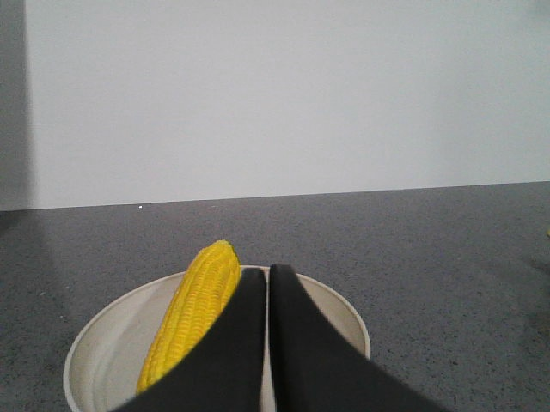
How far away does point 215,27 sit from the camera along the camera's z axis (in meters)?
0.594

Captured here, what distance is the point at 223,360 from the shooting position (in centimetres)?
7.2

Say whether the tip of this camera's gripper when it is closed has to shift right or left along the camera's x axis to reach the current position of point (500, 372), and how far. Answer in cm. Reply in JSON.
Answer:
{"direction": "right", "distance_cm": 15.3}

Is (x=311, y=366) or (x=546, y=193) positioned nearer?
(x=311, y=366)

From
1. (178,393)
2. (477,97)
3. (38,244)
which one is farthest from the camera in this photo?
(477,97)

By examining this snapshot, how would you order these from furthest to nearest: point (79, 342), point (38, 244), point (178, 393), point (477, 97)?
point (477, 97) > point (38, 244) > point (79, 342) > point (178, 393)

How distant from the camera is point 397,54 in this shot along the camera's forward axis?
0.625 metres

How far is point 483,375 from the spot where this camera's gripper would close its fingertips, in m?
0.227

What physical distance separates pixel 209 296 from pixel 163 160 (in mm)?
387

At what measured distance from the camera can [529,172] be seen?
0.690 metres

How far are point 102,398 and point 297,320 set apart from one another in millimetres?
203

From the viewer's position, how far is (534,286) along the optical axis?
380 mm

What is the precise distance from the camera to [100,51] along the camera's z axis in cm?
59.0

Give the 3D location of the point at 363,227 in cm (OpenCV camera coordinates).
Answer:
(12.0, 4.8, 51.7)

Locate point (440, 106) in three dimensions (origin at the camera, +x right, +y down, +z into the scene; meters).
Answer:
(0.268, -0.127, 0.651)

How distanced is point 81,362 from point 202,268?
0.103 meters

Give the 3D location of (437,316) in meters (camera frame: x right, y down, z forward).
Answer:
(0.137, 0.102, 0.338)

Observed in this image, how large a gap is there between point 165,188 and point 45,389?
1.337ft

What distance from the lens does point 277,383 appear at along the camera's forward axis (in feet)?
0.304

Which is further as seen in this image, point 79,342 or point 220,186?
point 220,186

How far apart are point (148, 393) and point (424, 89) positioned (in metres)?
0.659

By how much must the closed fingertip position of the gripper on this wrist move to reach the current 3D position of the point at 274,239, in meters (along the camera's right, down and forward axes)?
(0.010, 0.029, 0.371)

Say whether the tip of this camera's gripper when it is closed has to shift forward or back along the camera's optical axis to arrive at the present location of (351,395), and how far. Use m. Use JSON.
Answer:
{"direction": "back", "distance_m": 0.059}

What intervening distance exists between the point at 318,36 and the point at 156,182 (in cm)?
32.5

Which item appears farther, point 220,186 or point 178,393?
point 220,186

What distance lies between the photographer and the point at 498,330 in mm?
321

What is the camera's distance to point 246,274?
0.354 ft
